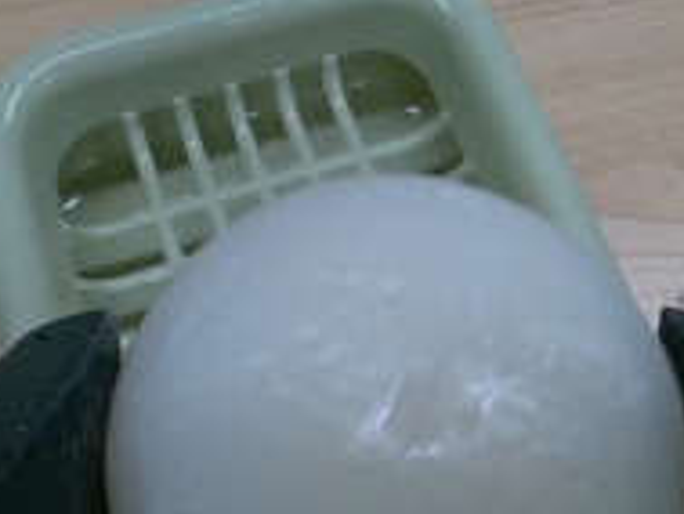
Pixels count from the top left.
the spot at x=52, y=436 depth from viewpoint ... 7.2 cm.
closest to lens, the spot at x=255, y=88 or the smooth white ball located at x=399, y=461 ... The smooth white ball located at x=399, y=461.
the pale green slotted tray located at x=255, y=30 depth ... 12.8 cm.
